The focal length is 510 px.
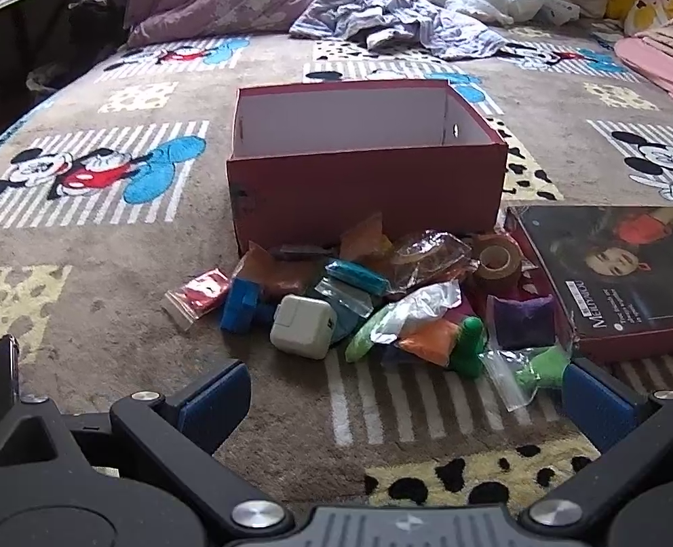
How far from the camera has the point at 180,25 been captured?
3.947 ft

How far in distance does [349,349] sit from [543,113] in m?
0.650

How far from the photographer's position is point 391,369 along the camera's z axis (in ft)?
1.321

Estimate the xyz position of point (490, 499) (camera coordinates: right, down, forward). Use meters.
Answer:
(0.102, 0.159, 0.319)

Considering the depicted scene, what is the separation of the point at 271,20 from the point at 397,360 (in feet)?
3.714

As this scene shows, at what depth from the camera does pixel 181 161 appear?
26.58 inches

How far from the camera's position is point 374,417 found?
14.54 inches

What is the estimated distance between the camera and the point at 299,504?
1.034 ft

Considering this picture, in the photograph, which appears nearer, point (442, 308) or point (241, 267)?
point (442, 308)

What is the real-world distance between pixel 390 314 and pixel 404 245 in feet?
0.303

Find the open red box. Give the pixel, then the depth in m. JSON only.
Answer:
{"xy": [365, 191], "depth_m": 0.486}

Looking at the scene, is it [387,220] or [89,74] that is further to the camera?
[89,74]

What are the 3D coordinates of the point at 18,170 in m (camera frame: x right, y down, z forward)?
(-0.512, -0.152, 0.683)

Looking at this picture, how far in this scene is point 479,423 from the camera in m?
0.362

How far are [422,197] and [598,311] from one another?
0.205 metres

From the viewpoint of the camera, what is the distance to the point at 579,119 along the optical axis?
80.6 centimetres

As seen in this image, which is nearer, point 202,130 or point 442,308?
point 442,308

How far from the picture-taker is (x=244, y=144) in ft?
2.120

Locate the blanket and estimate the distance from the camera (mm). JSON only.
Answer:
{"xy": [73, 279], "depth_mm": 480}
